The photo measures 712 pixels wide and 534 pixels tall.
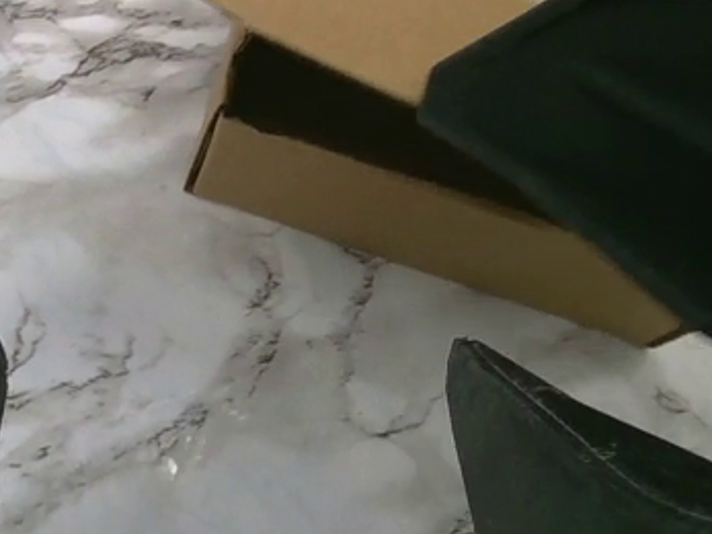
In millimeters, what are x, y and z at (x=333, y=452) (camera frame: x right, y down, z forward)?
(-7, 57, 249)

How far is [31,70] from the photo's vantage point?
26.8 centimetres

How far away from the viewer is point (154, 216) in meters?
0.261

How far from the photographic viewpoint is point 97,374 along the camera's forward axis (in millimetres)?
233

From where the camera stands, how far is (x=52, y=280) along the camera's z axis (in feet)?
0.786

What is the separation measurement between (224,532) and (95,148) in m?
0.132

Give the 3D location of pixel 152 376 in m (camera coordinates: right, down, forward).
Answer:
(-0.062, 0.033, 0.238)

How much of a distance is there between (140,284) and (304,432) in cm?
6.9

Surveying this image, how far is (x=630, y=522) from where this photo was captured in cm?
8.2

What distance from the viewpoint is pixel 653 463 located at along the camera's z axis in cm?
9.3

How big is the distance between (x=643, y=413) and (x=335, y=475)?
0.119m

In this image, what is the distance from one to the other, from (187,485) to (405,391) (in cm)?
7.8

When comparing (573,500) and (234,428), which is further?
(234,428)

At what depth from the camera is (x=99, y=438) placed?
0.225 meters

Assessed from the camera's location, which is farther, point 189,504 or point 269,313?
point 269,313

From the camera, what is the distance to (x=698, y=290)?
0.127m

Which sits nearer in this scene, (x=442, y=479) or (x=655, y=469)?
(x=655, y=469)

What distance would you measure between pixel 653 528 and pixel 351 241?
20.7 centimetres

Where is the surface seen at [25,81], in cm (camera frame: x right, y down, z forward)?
(-11.4, -6.4, 26.5)

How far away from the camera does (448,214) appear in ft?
0.824

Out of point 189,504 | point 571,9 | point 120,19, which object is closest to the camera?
point 571,9

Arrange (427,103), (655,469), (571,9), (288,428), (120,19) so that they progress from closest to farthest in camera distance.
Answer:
(655,469), (571,9), (427,103), (288,428), (120,19)
